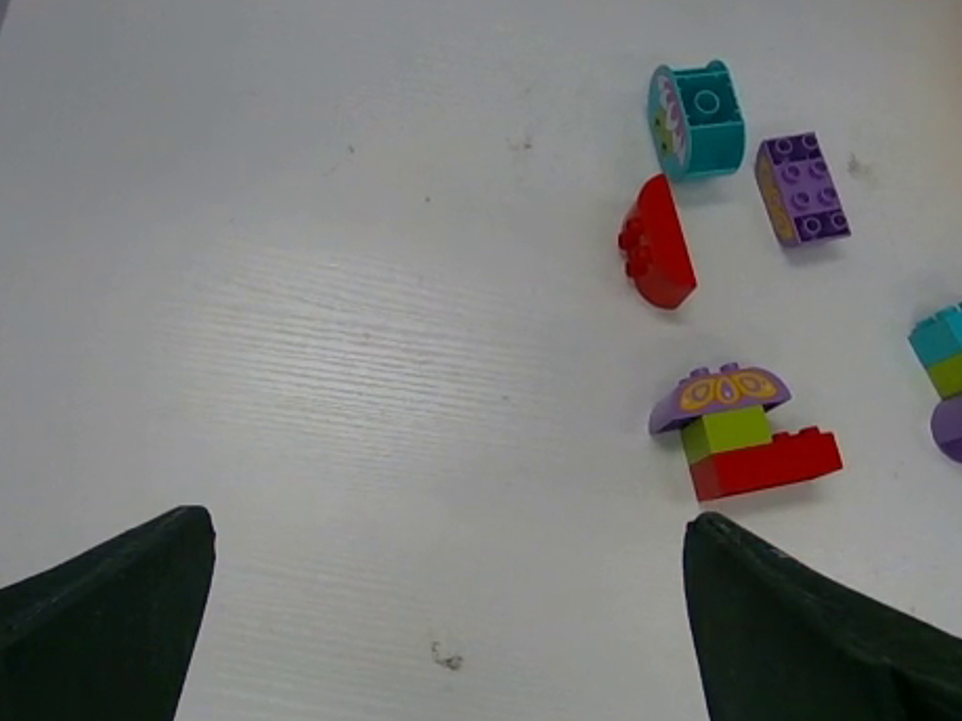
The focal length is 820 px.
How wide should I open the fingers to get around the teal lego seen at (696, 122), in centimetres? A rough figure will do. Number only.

5

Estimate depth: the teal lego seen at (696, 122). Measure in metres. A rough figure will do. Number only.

0.42

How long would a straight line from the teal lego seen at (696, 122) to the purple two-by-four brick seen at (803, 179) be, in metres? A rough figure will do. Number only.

0.07

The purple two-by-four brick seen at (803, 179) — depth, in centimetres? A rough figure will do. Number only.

44

